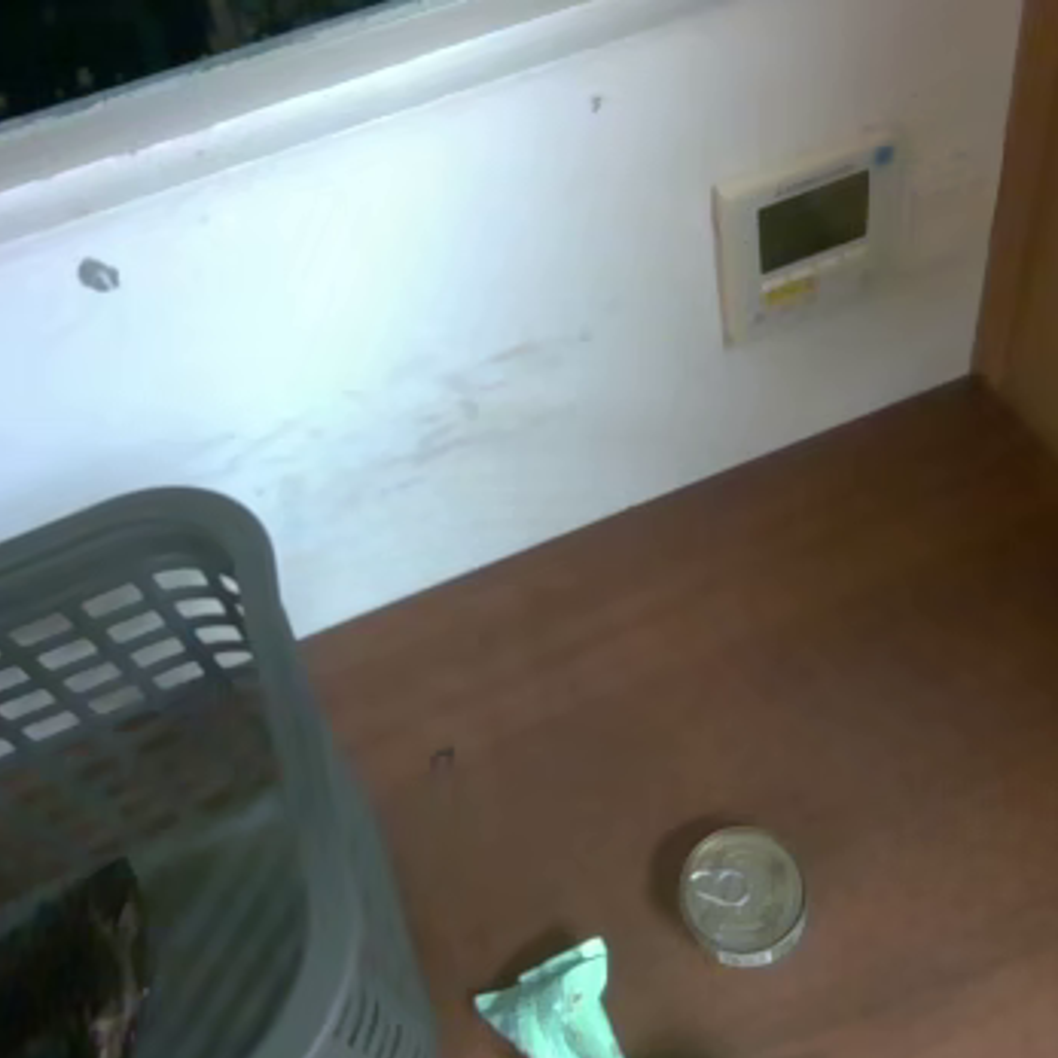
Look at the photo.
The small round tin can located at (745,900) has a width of 7.3 centimeters.
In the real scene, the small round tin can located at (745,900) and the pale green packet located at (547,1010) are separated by 12.7 centimeters, point to point.
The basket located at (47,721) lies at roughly 53.7 centimeters from the camera.
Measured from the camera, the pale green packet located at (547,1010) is 53.5 centimeters away.
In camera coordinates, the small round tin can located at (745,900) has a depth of 57.8 centimeters.
